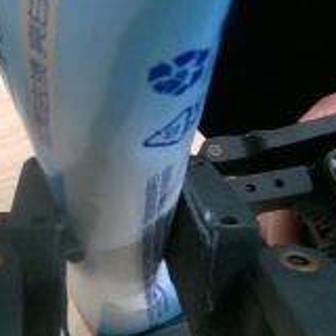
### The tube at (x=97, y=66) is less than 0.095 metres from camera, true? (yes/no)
Yes

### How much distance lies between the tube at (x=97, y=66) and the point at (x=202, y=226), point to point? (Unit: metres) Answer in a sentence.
distance from the tube at (x=97, y=66) to the point at (x=202, y=226) is roughly 0.037 metres

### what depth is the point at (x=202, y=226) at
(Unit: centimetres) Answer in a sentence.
From the viewpoint of this photo, the point at (x=202, y=226) is 8.1 centimetres away.

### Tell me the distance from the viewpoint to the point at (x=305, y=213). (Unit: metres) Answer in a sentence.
From the viewpoint of this photo, the point at (x=305, y=213) is 0.187 metres away.

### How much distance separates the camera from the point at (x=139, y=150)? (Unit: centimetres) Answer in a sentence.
In camera coordinates, the point at (x=139, y=150) has a depth of 6.6 centimetres.

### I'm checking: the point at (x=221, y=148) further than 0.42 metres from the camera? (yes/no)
No

